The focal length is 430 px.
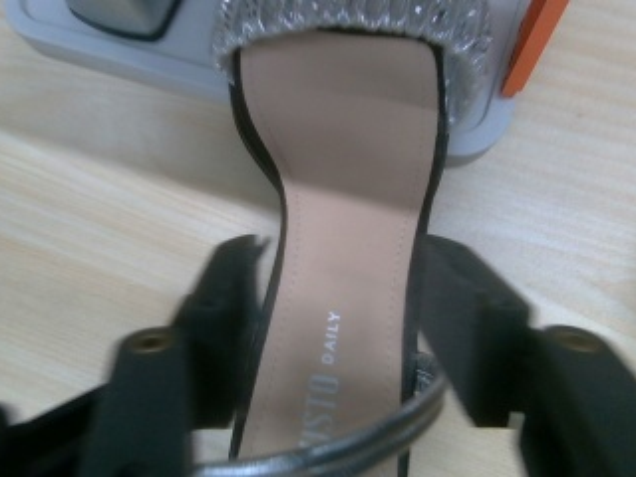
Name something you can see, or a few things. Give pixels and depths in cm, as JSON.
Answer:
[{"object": "grey tray", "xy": [66, 46], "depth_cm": 19.5}, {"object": "silver sandal", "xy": [356, 199], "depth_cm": 13.7}, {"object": "orange post", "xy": [535, 38], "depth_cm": 15.7}]

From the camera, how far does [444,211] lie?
0.18 m

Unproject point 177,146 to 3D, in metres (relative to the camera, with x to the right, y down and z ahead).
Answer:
(-0.064, -0.042, 0.195)

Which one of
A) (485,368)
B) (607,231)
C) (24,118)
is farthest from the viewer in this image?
(24,118)

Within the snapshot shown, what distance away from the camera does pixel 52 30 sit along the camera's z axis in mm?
196

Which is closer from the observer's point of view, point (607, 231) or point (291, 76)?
point (291, 76)

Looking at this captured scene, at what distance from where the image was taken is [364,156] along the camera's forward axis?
13.8cm

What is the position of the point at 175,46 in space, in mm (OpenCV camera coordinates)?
(-63, -86, 189)

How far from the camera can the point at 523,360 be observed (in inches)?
2.89

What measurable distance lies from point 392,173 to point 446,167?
0.06m

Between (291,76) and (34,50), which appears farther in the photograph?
(34,50)

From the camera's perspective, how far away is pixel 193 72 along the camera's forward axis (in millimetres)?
187

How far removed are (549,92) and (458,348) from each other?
0.506 feet

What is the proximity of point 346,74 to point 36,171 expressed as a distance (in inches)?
6.13

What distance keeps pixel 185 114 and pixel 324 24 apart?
0.09 meters

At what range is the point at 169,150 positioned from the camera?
7.68 inches

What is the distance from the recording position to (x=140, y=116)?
0.20 meters

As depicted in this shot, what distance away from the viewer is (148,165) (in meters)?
0.20
